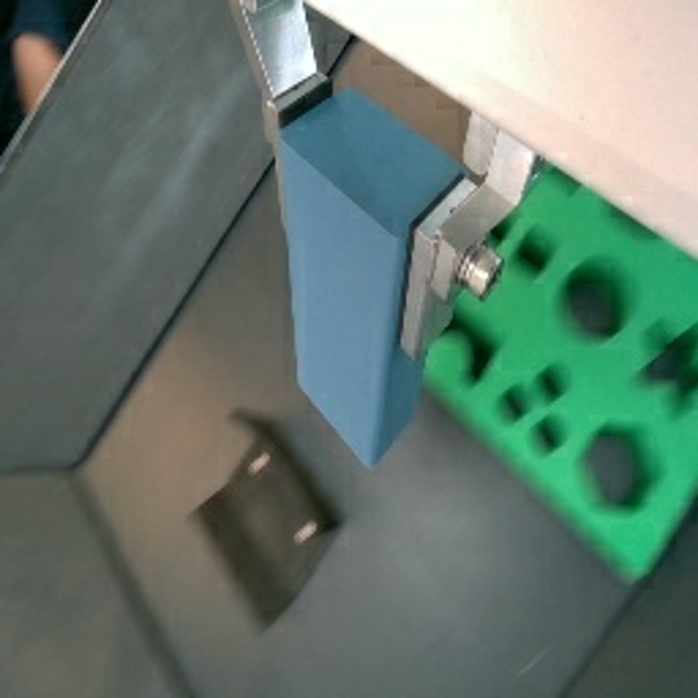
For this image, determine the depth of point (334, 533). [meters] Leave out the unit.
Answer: 0.429
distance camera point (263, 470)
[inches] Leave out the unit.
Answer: 18.1
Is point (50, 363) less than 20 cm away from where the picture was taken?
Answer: No
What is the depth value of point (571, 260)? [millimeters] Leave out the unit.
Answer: 358
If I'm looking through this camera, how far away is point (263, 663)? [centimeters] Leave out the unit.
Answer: 43.6
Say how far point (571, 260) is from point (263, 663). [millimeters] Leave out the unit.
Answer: 415
